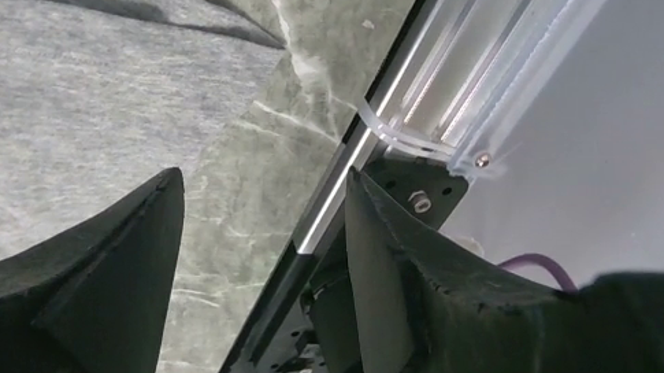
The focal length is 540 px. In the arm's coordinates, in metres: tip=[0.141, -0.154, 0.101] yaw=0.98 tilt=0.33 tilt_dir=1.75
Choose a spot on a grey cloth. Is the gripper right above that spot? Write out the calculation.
Grey cloth: pixel (29, 65)
Spot straight below the gripper: (216, 26)
Error right in the image ≈ -0.075 m
Error up in the image ≈ -0.006 m
Image right, in the arm's axes = (cos(yaw), sin(yaw)) = (cos(0.98), sin(0.98)) = (0.557, 0.830)
Image up, in the arm's axes = (-sin(yaw), cos(yaw)) = (-0.830, 0.557)
Move = error right × image right + error up × image up = -0.075 × (0.557, 0.830) + (-0.006) × (-0.830, 0.557) = (-0.037, -0.066) m
New position = tip + move = (0.141, -0.154) + (-0.037, -0.066) = (0.104, -0.220) m
Distance to move = √((-0.037)² + (-0.066)²) = 0.076 m
Lined up (within 0.02 m)? 0.076 ≥ 0.02, so no
